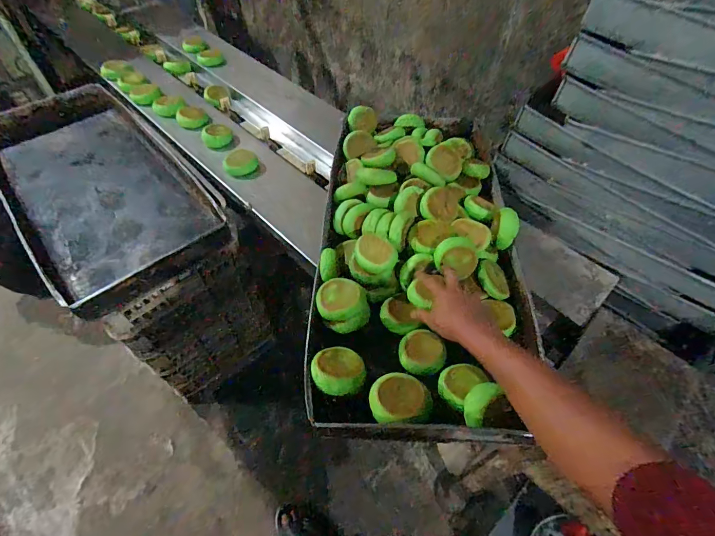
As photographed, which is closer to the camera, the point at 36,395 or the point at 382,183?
the point at 382,183

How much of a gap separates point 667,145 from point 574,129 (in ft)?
0.515

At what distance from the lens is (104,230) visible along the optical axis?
3.012ft

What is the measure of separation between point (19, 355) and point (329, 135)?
5.208 feet

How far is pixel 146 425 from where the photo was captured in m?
1.425

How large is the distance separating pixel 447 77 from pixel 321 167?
0.804 meters

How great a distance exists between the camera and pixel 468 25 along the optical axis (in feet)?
4.402

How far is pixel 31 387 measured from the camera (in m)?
1.537

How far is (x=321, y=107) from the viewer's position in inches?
57.24

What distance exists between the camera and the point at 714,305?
732mm

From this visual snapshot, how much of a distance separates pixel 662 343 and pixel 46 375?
2.108m

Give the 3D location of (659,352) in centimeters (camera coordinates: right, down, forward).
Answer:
(53.8, 15.1, 67.3)

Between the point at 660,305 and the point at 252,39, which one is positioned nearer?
the point at 660,305

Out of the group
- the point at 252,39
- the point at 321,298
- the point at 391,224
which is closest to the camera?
the point at 321,298

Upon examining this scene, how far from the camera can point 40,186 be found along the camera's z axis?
100.7 centimetres

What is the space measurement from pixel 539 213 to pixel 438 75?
0.889m

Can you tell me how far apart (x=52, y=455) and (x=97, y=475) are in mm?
202

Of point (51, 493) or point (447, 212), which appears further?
point (51, 493)

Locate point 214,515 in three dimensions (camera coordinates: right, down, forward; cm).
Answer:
(-48.6, 84.0, 128.4)

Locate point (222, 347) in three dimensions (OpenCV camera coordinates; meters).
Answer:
(-0.473, 0.277, 1.320)

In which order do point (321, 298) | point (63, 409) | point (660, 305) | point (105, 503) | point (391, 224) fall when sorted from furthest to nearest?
point (63, 409), point (105, 503), point (660, 305), point (391, 224), point (321, 298)

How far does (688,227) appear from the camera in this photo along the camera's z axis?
0.698m

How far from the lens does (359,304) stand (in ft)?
2.089
